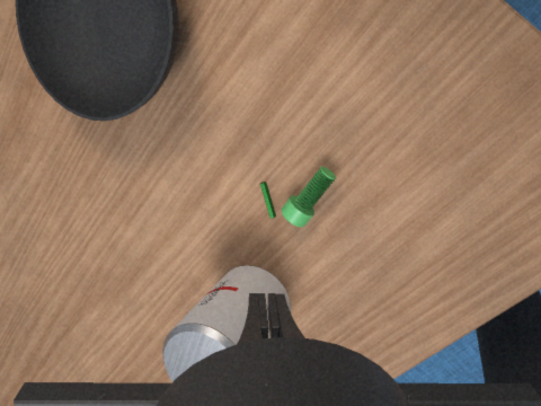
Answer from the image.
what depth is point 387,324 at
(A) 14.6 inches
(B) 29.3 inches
(A)

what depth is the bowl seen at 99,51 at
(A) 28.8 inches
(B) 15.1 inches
(B)

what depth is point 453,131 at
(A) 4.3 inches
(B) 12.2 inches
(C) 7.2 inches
(B)

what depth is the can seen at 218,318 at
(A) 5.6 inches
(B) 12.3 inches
(B)

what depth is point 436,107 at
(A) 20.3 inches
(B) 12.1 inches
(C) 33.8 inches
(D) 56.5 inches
(B)

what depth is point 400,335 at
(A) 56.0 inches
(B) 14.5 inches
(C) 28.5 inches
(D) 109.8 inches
(B)

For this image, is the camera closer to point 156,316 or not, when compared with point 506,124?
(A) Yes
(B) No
(B)

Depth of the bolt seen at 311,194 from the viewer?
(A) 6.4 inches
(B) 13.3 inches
(B)

